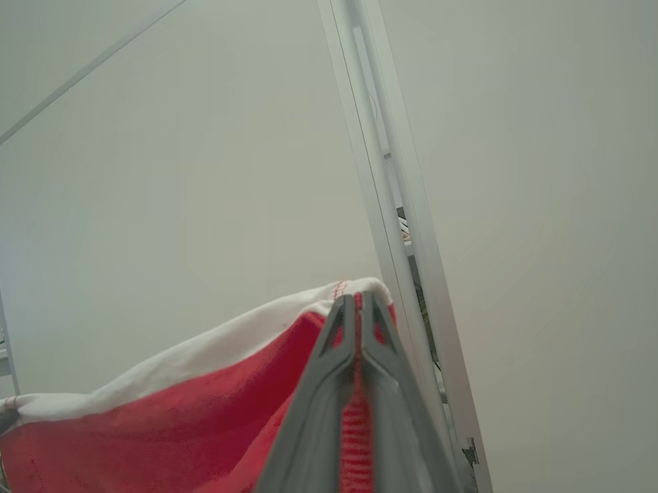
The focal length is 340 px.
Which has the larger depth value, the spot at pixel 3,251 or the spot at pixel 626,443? The spot at pixel 3,251
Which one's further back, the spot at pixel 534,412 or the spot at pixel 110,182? The spot at pixel 110,182
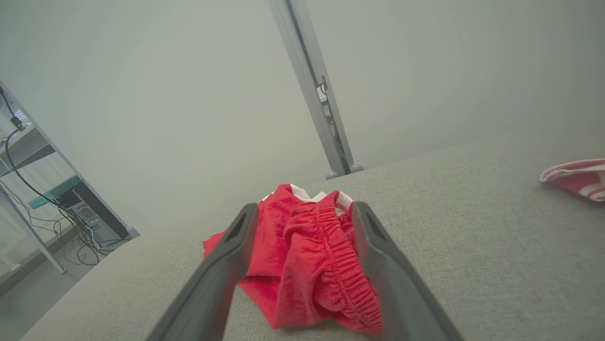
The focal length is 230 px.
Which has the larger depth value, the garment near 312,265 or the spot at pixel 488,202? The spot at pixel 488,202
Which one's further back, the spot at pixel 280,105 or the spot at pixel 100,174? The spot at pixel 100,174
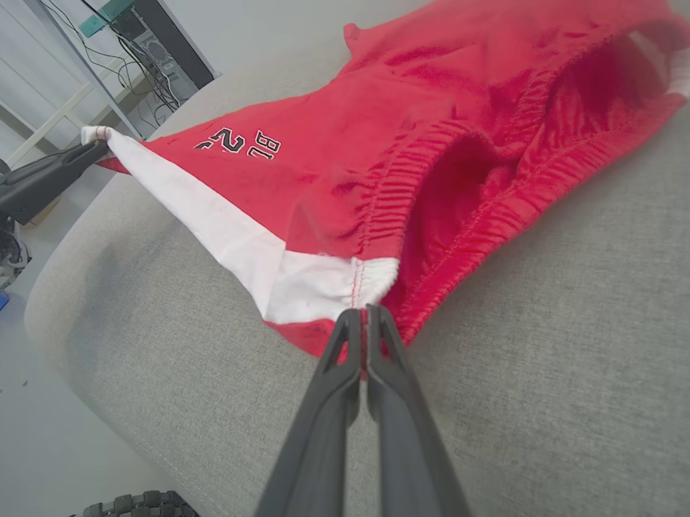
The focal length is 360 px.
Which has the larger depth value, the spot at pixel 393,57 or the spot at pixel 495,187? The spot at pixel 393,57
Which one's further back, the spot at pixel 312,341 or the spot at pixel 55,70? The spot at pixel 55,70
